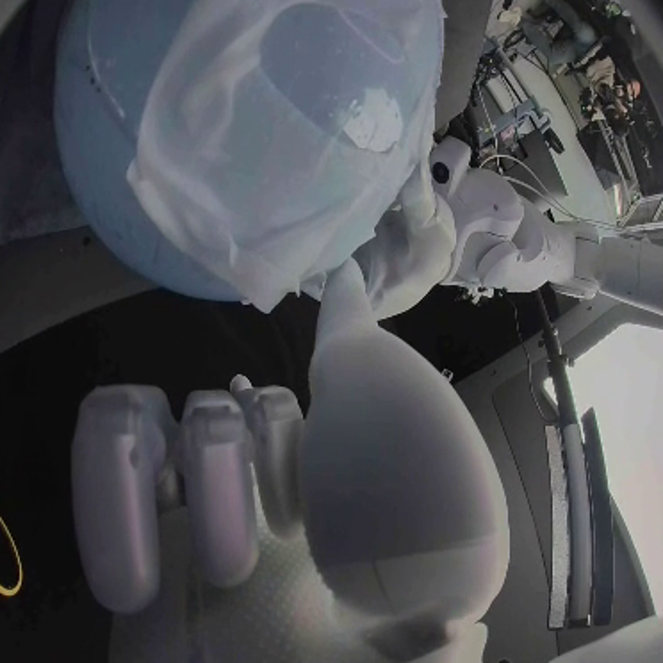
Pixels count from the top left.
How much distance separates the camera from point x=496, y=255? 0.221 m from the camera.
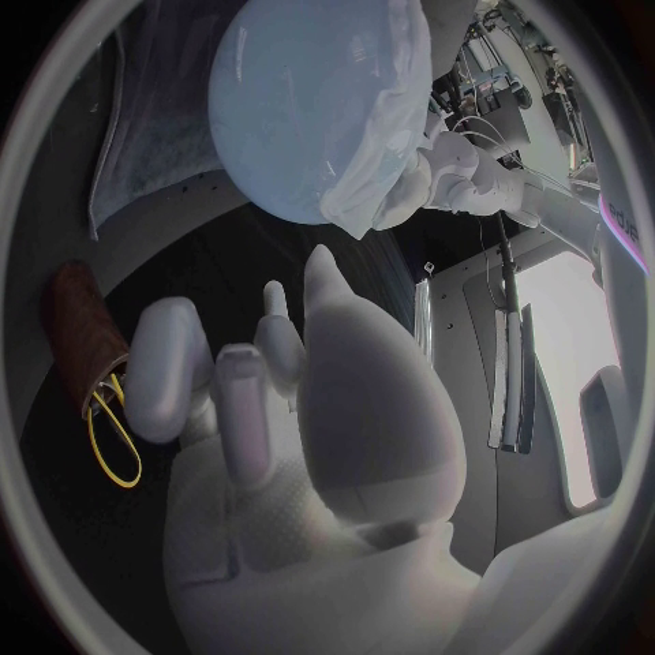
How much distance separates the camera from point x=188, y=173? 0.163 m from the camera.
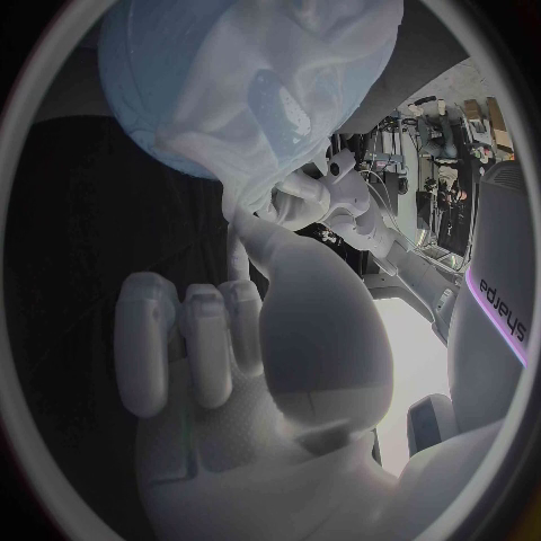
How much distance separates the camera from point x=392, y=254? 0.367 m from the camera.
